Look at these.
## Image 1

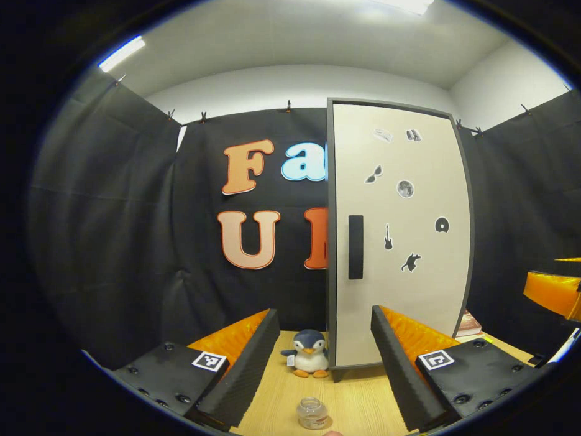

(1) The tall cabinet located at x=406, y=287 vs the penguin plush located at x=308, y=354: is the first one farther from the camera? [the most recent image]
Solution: nope
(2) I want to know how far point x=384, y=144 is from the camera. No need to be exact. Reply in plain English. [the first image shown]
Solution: Depth: 0.40m.
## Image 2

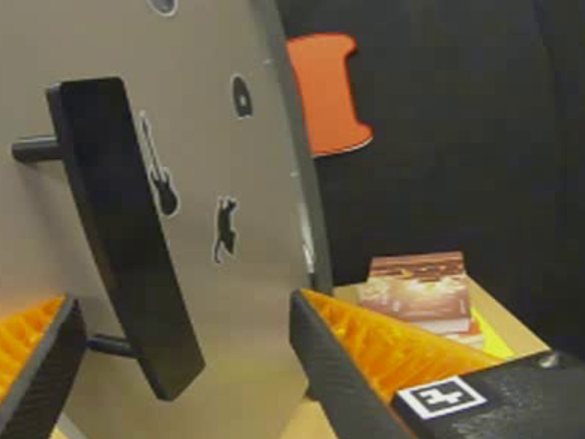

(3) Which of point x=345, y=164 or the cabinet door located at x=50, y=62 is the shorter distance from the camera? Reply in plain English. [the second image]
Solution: I'd say the cabinet door located at x=50, y=62.
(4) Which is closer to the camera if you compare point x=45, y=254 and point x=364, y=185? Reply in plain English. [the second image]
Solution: Point x=45, y=254, I think.
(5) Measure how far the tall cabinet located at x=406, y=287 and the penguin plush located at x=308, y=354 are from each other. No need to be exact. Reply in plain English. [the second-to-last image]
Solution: Somewhere around 0.37m.
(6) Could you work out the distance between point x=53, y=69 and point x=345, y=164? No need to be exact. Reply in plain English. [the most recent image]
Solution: Just about 0.91m.
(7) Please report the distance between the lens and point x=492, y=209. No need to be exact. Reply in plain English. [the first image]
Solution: I'd say 0.71m.
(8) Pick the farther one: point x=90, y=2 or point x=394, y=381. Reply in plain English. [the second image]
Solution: The more distant is point x=90, y=2.
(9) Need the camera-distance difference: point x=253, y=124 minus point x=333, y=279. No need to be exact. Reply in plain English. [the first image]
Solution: 0.62m behind.
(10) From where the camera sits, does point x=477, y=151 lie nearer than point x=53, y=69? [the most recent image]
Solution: nope
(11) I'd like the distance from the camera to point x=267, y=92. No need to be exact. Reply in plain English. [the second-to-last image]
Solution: Approximately 1.09m.
